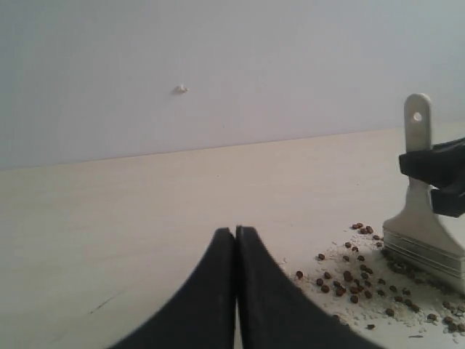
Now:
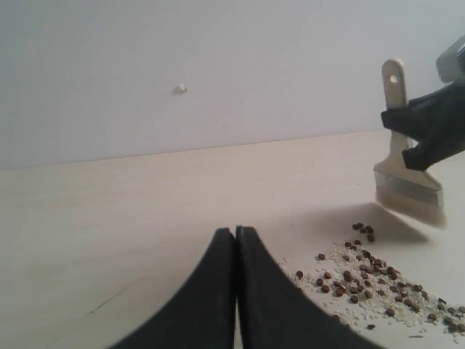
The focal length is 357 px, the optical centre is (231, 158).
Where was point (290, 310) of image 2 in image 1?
on the gripper
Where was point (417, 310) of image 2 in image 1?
[417, 310]
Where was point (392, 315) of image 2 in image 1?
[392, 315]
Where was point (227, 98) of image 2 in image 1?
[226, 98]
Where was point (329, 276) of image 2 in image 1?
[329, 276]
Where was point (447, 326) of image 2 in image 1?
[446, 326]
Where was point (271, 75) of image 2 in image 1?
[270, 76]
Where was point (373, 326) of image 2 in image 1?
[373, 326]
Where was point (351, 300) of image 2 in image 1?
[351, 300]
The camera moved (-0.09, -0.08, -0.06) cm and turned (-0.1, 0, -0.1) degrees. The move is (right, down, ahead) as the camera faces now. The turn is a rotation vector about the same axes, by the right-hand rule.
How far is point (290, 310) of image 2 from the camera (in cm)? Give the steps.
Same point in image 1: it moves with the camera, so can't triangulate
Depth by eye ≈ 7.0 cm
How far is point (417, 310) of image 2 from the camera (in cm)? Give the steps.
Same point in image 1: (417, 310)
Lens distortion: small
With the camera's turn undone = (417, 310) rotated by (0.1, 0, 0.1) degrees = (417, 310)
Shift in x = 417 − 417 = 0 px, too small to triangulate
Depth by eye ≈ 36.6 cm
